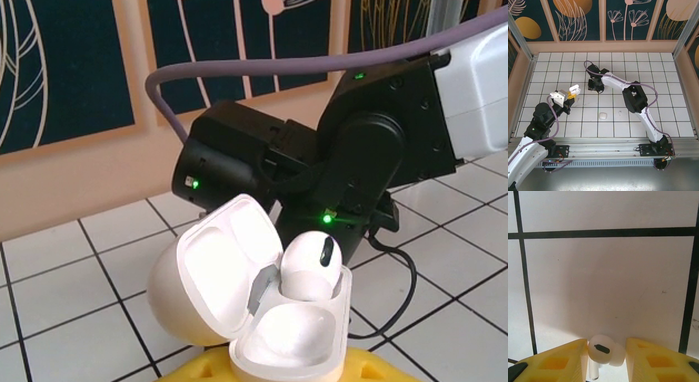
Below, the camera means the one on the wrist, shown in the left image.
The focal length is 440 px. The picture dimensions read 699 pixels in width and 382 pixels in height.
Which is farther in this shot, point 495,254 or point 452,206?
point 452,206

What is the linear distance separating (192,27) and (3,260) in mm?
390

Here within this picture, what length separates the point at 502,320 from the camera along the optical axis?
0.422 metres

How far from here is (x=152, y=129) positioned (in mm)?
645

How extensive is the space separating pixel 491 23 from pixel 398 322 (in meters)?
0.304

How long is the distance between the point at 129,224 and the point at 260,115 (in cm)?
38.2

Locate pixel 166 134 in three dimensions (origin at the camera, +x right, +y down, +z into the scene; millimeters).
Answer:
(-128, -82, 661)

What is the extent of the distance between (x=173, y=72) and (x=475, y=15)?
0.779 meters

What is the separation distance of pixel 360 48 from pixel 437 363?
0.585m

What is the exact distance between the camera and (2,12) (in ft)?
1.644

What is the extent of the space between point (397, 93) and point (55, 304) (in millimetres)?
424

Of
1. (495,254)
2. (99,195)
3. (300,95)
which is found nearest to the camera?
(495,254)

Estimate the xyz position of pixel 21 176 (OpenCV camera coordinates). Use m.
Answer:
(-0.298, -0.019, 0.574)

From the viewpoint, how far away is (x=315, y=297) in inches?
3.88

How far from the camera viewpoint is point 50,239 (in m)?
0.585

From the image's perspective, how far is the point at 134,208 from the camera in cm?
64.6

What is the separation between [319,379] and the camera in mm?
71

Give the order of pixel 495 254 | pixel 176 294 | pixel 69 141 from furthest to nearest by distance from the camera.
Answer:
pixel 69 141, pixel 495 254, pixel 176 294

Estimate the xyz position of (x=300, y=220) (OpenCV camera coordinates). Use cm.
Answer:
(2.9, 1.8, 26.7)

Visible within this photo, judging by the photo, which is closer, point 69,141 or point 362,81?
point 362,81

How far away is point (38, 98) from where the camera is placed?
0.551m

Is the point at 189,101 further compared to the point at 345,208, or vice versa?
the point at 189,101

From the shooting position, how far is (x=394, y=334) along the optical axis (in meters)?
0.415
